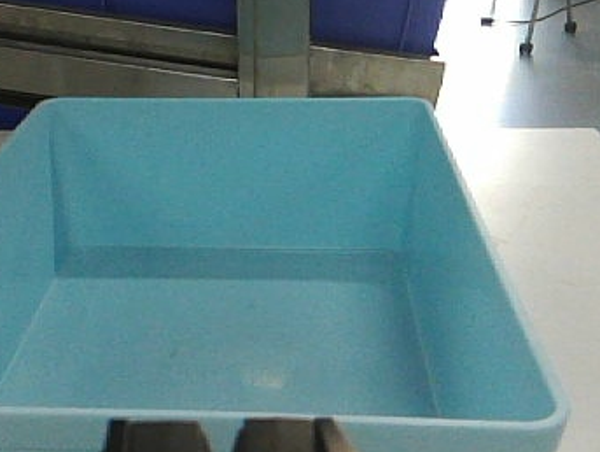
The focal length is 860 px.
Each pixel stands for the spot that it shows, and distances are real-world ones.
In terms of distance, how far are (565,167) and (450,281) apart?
34.6 cm

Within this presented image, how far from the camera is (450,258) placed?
1.384ft

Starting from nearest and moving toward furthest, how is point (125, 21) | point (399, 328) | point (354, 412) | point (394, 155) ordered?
point (354, 412) → point (399, 328) → point (394, 155) → point (125, 21)

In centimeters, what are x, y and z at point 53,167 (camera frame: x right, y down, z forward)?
(-15.6, -3.7, 53.5)

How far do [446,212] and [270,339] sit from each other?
12.1 centimetres

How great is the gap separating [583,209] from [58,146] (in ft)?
1.245

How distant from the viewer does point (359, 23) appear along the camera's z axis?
2.761ft

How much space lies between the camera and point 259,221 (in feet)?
1.846

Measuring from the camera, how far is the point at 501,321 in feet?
1.070

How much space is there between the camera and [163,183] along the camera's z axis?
0.552 m

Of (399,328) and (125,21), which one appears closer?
(399,328)

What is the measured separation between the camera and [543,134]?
0.786 meters

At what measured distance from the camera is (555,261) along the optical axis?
0.579m

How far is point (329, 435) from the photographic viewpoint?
108mm

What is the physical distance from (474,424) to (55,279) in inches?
13.35

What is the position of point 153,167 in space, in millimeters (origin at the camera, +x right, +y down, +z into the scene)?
(-94, -38, 548)

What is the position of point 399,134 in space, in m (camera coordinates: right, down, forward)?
(0.061, -0.057, 0.540)

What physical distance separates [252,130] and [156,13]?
0.335m

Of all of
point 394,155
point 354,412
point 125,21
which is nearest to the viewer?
point 354,412

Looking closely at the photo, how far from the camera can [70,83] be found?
781 mm

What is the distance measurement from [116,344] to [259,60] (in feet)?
1.234

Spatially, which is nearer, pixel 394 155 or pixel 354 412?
pixel 354 412

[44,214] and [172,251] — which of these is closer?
[44,214]
